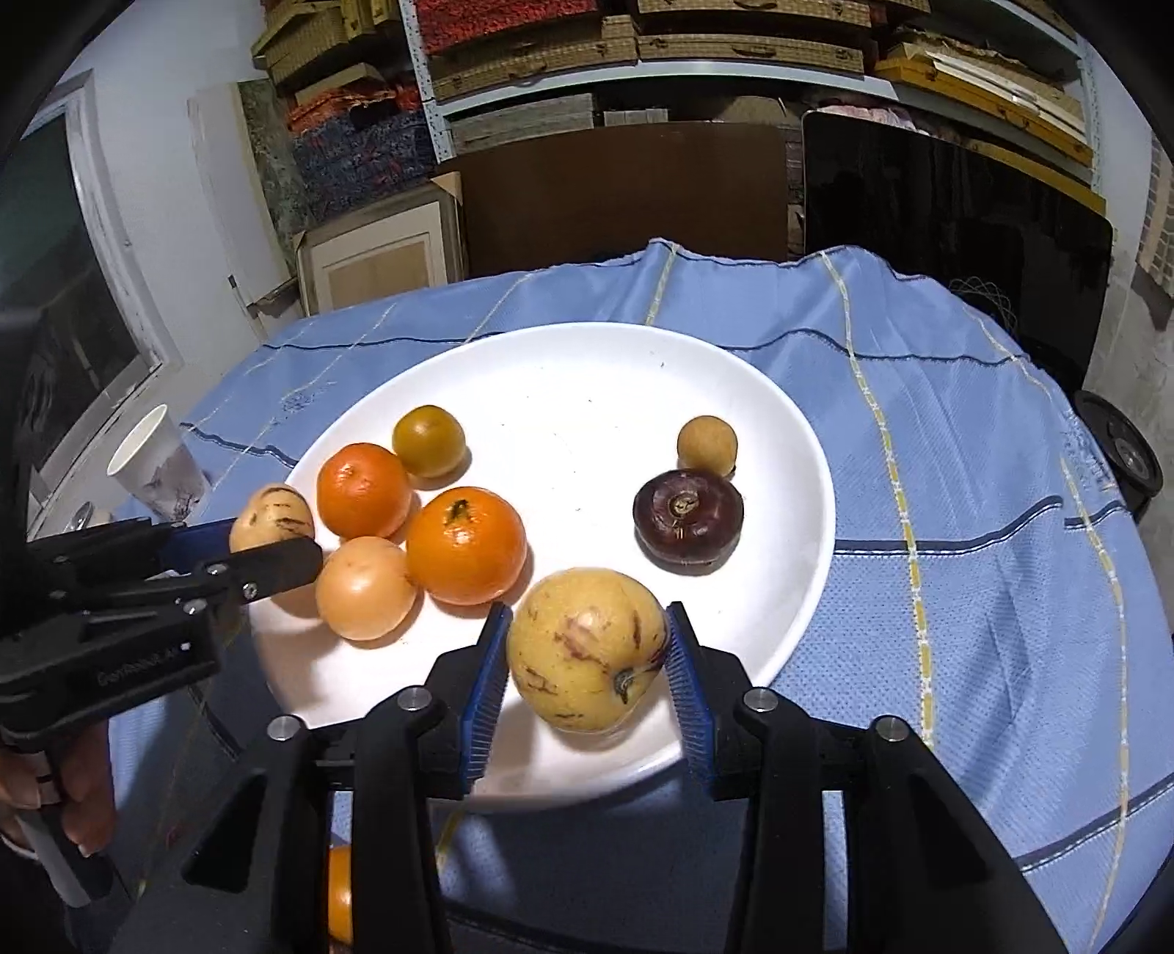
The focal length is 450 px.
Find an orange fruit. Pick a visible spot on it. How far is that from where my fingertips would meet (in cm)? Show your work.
Where the fingertips would meet: pixel (593, 624), depth ~ 12.9 cm
Orange fruit: pixel (467, 541), depth ~ 15.1 cm
Ahead = object depth - fingertip depth = 15.1 - 12.9 = 2.2 cm
Right of the fingertips ~ -4.3 cm
Down from the fingertips ~ -2.2 cm
Distance = sqrt(ahead**2 + right**2 + down**2) = sqrt(2.2**2 + (-4.3)**2 + (-2.2)**2) = 5.3 cm
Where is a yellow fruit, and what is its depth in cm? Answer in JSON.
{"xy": [588, 634], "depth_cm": 9.4}
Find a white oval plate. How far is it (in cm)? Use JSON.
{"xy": [569, 415], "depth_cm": 24.6}
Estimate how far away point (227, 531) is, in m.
0.145
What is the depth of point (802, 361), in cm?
25.2
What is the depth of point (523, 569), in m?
0.183
